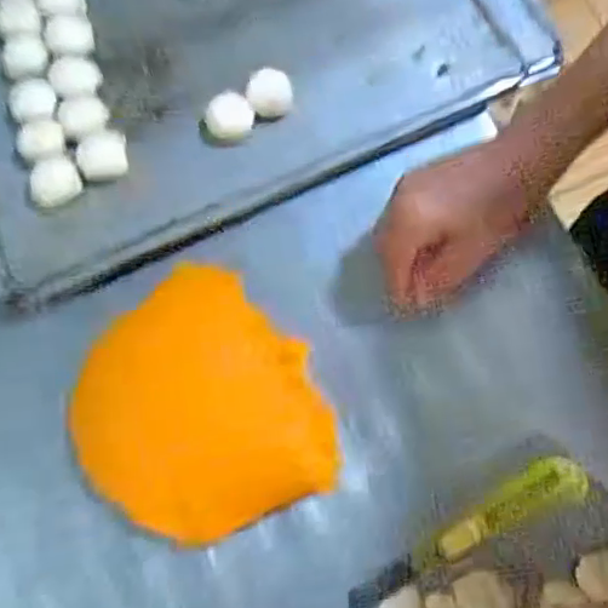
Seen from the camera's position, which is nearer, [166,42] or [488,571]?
[488,571]

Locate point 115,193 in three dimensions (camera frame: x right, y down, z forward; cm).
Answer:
(-14.5, -8.9, 55.6)

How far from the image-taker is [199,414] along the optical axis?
0.52 m

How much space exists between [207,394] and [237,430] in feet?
0.11

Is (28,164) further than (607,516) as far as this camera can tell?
Yes

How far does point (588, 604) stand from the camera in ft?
1.48

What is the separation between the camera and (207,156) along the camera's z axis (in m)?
0.55

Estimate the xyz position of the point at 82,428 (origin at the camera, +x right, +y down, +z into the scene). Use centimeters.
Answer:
(-14.9, 8.3, 50.5)

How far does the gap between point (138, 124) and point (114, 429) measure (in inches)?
9.34

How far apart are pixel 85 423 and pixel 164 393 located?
0.05m

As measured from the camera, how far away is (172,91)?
1.869 feet

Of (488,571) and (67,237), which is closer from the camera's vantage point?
(488,571)

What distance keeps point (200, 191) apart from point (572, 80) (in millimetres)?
289

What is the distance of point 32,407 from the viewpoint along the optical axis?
2.031 ft

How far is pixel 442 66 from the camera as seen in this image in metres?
0.55

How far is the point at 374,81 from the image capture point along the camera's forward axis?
1.834 feet

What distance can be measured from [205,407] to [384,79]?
0.30 metres

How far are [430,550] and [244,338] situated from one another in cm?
20.3

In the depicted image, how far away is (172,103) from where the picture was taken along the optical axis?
0.57 meters

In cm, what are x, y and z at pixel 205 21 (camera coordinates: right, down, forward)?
(-8.3, -24.1, 58.2)

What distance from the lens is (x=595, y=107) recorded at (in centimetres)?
41.3
